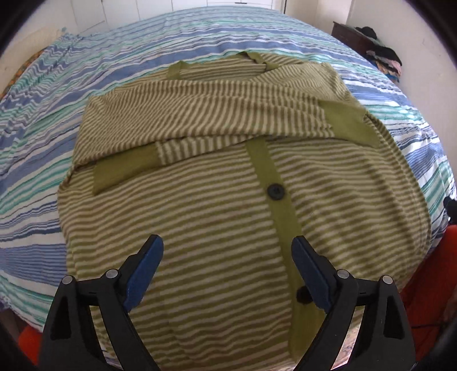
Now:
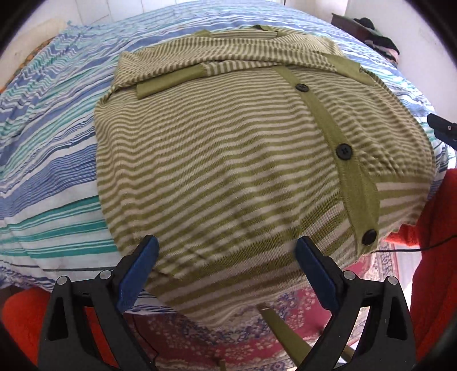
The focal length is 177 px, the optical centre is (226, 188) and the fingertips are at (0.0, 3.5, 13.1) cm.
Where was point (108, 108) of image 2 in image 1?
[68, 199]
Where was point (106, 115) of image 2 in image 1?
[66, 212]
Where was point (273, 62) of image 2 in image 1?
[248, 135]
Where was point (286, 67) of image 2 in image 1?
[264, 140]
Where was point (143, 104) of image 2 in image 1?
[98, 203]
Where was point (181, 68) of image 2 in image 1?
[135, 148]
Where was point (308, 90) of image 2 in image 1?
[283, 196]
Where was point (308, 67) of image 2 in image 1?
[295, 137]
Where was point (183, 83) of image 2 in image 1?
[136, 176]
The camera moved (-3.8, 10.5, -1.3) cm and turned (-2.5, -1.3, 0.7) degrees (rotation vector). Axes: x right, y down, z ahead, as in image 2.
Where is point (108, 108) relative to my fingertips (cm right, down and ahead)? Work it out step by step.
Match in image 1: (68, 199)
Lens distortion: too large to triangulate
Depth ≈ 16.0 cm
Right of the camera ≈ -14.0 cm
Down from the camera ≈ -9.5 cm
Offset = (right, down, depth) − fingertips = (-14.0, -9.5, 16.0) − (0.0, 3.5, 13.1) = (-14.0, -13.0, 2.9) cm
Between the fingers? no
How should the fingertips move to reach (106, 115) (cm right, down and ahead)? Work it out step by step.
Match in image 1: (66, 212)
Lens distortion: too large to triangulate
Depth ≈ 15.1 cm
Right of the camera ≈ -13.3 cm
Down from the camera ≈ -8.1 cm
Offset = (right, down, depth) − fingertips = (-13.3, -8.1, 15.1) − (0.0, 3.5, 13.1) = (-13.3, -11.6, 2.0) cm
Between the fingers? no
